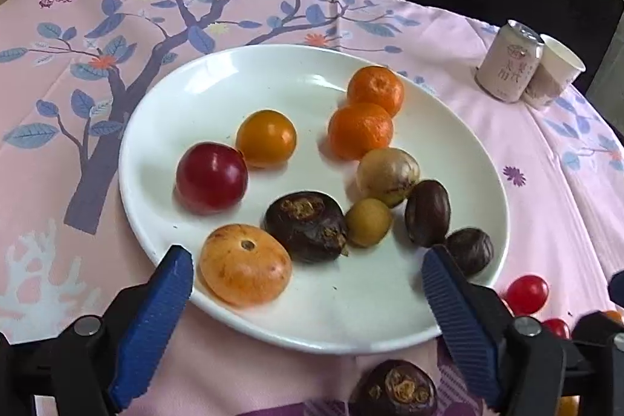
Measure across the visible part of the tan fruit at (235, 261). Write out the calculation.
Actual size: about 4.2 cm
Edges: (203, 245), (285, 286)
Apparent size = sqrt((285 - 203)^2 + (286 - 245)^2) = 92 px
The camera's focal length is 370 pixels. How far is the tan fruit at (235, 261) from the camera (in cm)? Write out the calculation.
Depth = focal length * actual size / apparent size = 370 * 4.2 / 92 = 16.9 cm
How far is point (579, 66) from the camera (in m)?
0.376
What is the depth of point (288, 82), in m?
0.310
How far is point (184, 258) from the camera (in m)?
0.110
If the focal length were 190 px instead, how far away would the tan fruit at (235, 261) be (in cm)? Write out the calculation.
Depth = focal length * actual size / apparent size = 190 * 4.2 / 92 = 8.7 cm
